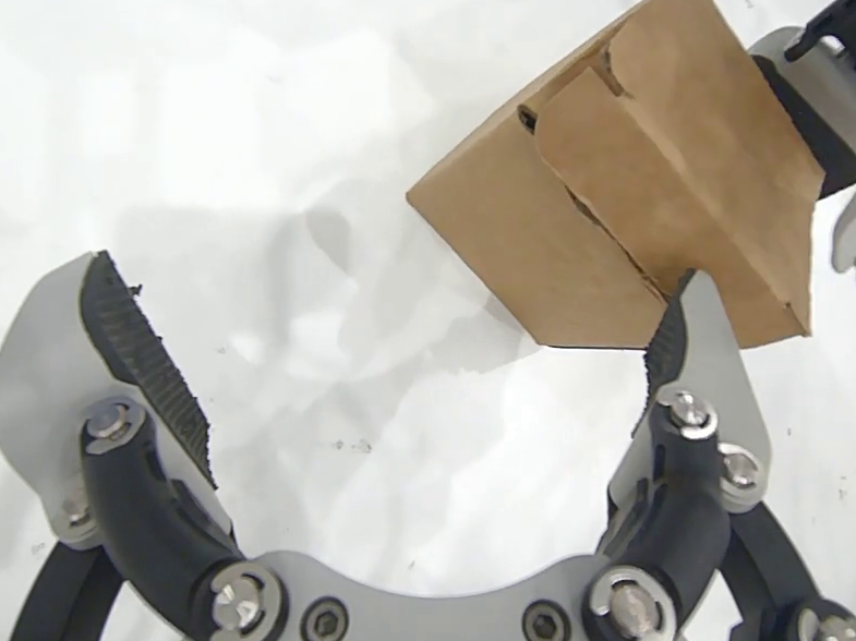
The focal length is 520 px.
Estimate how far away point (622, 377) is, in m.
0.22
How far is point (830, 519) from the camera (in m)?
0.26
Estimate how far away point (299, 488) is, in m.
0.17
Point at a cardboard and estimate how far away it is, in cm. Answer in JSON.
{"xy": [652, 158], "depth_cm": 11.4}
